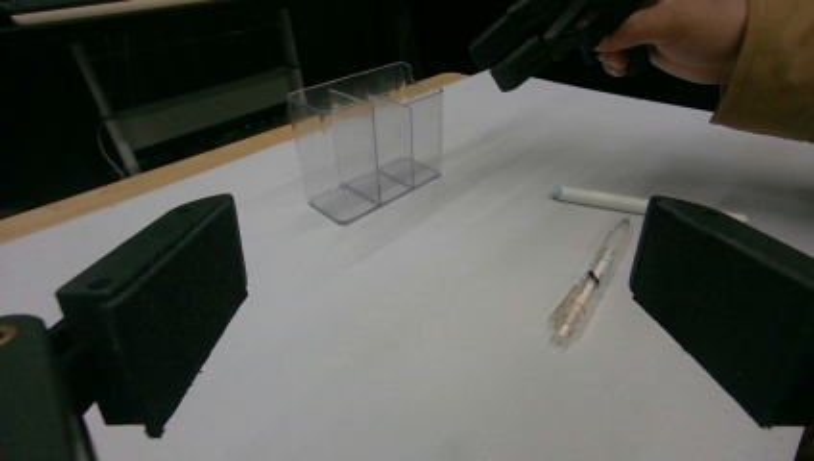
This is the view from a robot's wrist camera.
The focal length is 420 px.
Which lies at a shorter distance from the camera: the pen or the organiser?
the pen
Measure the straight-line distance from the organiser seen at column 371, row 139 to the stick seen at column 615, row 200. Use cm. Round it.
21cm
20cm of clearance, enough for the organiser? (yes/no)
yes
